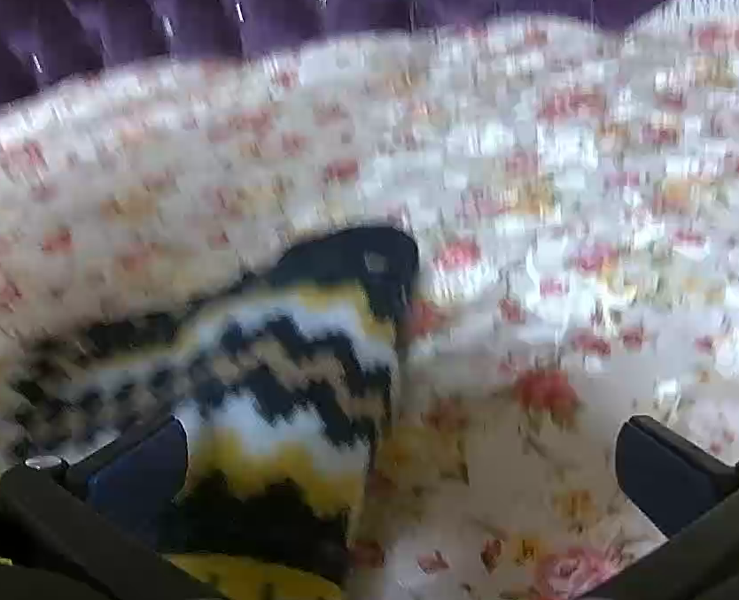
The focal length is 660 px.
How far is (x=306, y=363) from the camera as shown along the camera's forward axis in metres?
0.19

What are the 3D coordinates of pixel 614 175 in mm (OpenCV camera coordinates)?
(132, -67, 336)

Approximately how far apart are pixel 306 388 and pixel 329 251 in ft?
0.24

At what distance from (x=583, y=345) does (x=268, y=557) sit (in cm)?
15.1

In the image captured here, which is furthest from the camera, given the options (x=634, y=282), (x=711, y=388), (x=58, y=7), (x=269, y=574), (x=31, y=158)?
(x=58, y=7)

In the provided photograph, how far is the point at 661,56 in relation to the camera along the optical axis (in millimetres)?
473

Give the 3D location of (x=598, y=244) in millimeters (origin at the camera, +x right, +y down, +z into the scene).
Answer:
(106, -25, 293)

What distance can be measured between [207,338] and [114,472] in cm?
12.0

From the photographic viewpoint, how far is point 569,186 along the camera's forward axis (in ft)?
1.10

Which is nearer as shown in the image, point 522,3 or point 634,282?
point 634,282

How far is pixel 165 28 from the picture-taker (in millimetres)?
680

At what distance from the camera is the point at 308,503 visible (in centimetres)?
15.7

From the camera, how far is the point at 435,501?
202mm

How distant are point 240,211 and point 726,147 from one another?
0.29m

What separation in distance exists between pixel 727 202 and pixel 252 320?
242mm

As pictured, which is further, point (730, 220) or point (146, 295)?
point (146, 295)

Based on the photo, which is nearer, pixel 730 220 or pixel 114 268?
pixel 730 220

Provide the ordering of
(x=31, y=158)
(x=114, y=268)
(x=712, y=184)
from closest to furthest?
1. (x=712, y=184)
2. (x=114, y=268)
3. (x=31, y=158)

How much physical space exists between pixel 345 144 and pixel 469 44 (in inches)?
8.00

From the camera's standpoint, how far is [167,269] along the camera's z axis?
341mm

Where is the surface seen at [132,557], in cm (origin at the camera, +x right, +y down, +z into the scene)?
(-2.7, 2.9, 6.7)

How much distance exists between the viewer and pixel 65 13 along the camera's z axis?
672 mm

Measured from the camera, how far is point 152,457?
11.2 cm
